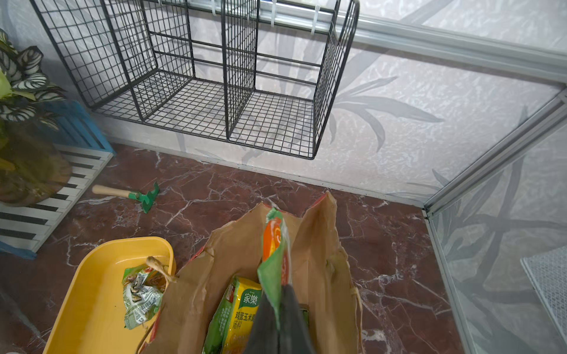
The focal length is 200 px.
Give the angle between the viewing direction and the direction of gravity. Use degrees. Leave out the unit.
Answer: 39
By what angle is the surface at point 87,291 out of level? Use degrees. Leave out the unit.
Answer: 81
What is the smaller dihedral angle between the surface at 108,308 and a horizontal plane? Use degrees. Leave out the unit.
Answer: 1
